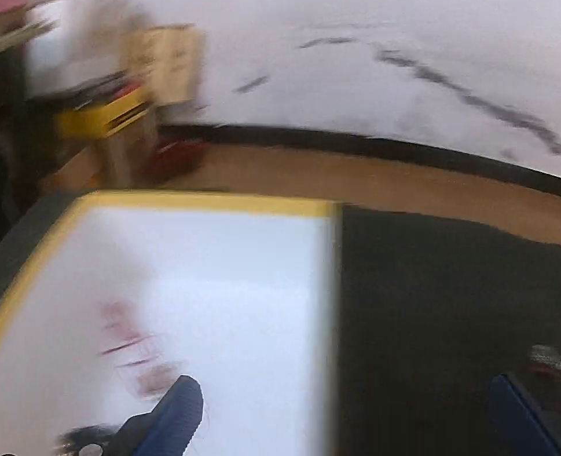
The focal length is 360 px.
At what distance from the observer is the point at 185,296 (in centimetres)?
35.4

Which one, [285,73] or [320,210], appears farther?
[285,73]

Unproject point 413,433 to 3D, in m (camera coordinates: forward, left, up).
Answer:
(0.234, -0.102, -0.163)

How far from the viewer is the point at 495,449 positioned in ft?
0.688

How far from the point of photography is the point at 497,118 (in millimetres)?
1358

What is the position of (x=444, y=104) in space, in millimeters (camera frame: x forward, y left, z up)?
(1393, -701, 573)

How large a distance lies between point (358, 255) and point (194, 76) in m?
1.453

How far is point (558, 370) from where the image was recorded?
0.858 ft

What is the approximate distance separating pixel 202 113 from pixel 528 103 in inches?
60.27

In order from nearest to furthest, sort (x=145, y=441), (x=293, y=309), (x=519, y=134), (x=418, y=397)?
(x=145, y=441), (x=418, y=397), (x=293, y=309), (x=519, y=134)

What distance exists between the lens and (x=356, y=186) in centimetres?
140.4

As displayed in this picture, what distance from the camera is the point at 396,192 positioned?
4.541ft

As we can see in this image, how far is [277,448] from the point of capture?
0.230m

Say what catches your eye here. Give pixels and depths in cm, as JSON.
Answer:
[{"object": "dark wristwatch", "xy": [79, 435], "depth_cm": 20.5}, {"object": "box", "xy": [238, 306], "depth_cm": 34.3}, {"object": "blurred red-corded pendant", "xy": [132, 345], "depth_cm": 30.6}]

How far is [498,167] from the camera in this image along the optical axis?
4.845 ft

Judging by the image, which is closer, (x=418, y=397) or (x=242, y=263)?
(x=418, y=397)

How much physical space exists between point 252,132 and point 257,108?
126mm

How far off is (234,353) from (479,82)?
1534mm
